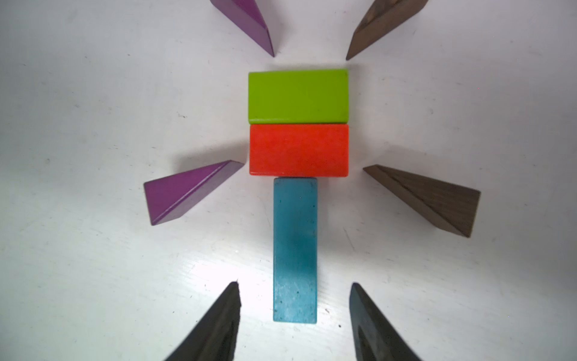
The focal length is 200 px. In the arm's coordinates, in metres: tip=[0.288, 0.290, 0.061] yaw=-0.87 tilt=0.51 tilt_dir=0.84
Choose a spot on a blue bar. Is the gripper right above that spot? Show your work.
Blue bar: pixel (295, 234)
Spot straight below the gripper: (295, 263)
Error right in the picture ≈ 0.001 m
Error up in the picture ≈ 0.018 m
Picture right, in the arm's axes = (cos(yaw), sin(yaw)) = (cos(-0.87), sin(-0.87)) = (0.645, -0.764)
Picture up, in the arm's axes = (-sin(yaw), cos(yaw)) = (0.764, 0.645)
Move = error right × picture right + error up × picture up = 0.001 × (0.645, -0.764) + 0.018 × (0.764, 0.645) = (0.014, 0.011) m
Target = tip + move = (0.288, 0.290) + (0.014, 0.011) = (0.302, 0.301) m
Distance to move = √(0.014² + 0.011²) = 0.018 m
Lined up (within 0.02 m)? 0.018 < 0.02, so yes
